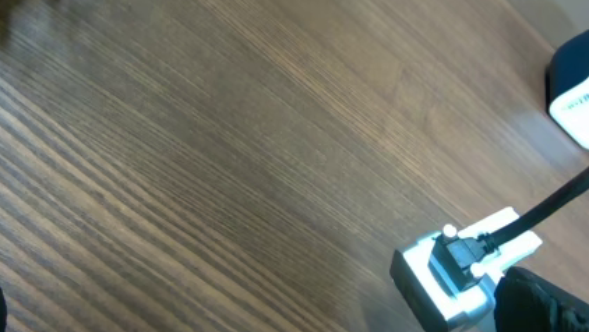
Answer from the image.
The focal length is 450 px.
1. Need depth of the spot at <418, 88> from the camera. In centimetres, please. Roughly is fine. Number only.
38
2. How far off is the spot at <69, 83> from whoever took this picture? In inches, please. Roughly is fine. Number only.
8
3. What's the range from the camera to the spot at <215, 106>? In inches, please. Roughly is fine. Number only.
10
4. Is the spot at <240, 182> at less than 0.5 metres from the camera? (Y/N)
Y.
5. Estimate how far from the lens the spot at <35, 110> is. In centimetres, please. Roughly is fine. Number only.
19
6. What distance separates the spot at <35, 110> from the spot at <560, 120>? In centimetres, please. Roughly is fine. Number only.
52
